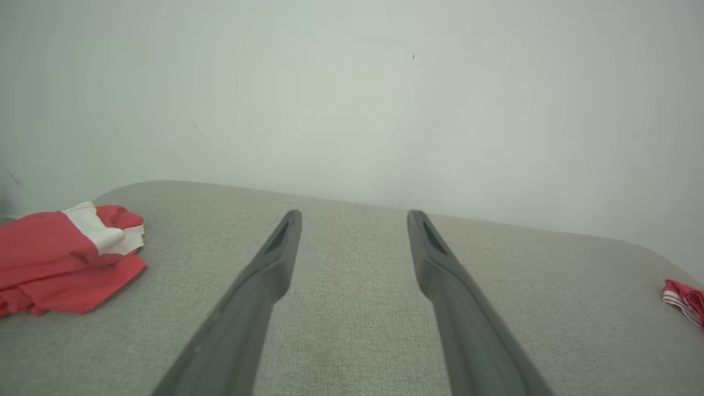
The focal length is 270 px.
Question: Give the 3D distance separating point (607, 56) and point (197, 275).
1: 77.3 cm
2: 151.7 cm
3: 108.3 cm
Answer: 1

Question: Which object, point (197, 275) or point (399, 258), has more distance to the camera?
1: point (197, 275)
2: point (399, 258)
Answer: 2

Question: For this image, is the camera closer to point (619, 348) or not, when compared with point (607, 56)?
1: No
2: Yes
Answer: 2

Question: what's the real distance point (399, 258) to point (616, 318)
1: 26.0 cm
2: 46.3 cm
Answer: 1

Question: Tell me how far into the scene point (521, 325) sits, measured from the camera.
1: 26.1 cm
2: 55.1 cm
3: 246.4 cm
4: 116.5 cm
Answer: 1

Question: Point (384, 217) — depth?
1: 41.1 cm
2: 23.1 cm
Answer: 1

